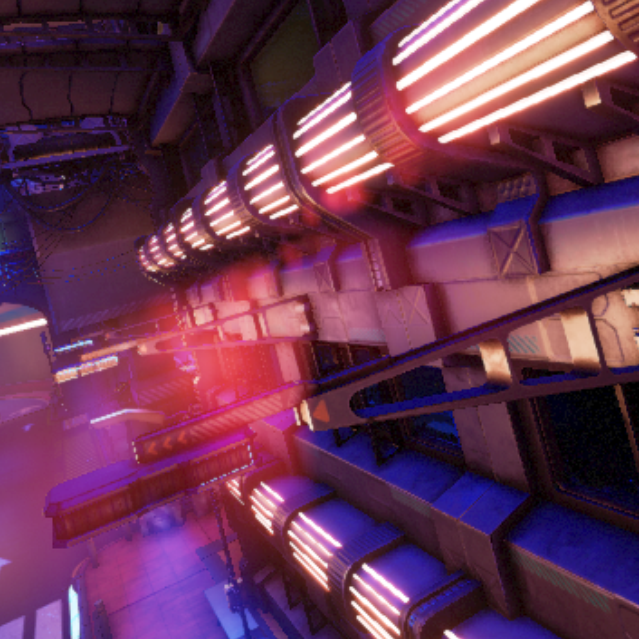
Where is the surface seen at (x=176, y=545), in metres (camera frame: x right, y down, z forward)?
(-4.72, 7.15, 20.14)

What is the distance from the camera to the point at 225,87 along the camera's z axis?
31.0 ft

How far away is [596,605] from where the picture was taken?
470 centimetres

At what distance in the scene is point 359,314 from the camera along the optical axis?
664 centimetres

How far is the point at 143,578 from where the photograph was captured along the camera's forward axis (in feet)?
60.9

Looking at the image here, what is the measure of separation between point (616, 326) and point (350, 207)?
2402mm

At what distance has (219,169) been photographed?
9432mm

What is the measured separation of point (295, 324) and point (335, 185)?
3787 millimetres

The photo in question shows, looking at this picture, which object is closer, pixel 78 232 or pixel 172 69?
pixel 172 69

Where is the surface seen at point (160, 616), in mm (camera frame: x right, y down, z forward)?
(-4191, 7521, 16338)

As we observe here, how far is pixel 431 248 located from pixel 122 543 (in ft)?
65.3

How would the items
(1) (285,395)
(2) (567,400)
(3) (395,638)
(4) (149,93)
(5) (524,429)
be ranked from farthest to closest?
(4) (149,93) > (3) (395,638) > (5) (524,429) > (2) (567,400) > (1) (285,395)

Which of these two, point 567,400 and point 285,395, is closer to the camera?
point 285,395

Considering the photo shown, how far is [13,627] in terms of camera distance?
18.2 meters

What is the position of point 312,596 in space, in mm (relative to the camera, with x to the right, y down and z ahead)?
(-154, 4699, 10996)

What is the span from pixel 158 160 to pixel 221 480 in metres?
13.5

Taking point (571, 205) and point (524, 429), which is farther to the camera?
point (524, 429)

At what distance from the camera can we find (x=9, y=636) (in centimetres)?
1771

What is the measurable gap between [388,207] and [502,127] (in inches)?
72.7

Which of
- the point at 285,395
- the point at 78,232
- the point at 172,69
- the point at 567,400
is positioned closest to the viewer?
the point at 285,395

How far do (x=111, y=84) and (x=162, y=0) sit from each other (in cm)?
356

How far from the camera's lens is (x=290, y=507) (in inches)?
342

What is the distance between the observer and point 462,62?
2.94 meters
